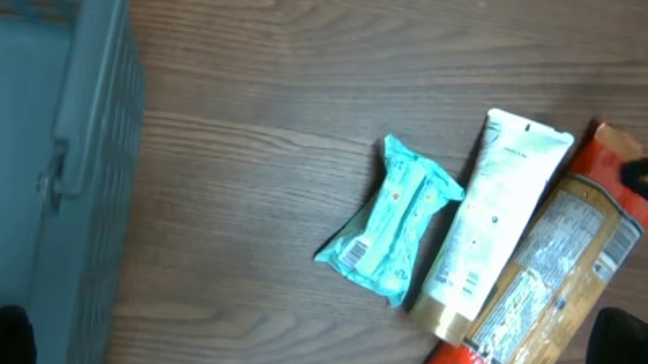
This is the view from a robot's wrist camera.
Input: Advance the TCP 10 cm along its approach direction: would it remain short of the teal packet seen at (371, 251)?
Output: Yes.
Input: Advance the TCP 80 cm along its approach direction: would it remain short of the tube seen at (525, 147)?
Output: No.
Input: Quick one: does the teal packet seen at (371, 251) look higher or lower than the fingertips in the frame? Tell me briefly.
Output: The teal packet seen at (371, 251) is higher in the frame.
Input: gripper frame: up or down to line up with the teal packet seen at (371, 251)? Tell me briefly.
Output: You'd move down.
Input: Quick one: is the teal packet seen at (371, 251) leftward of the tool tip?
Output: No.
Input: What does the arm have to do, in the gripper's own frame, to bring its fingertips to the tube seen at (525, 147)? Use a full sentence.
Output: You'd move 195 mm to the right, 130 mm down and 347 mm forward.
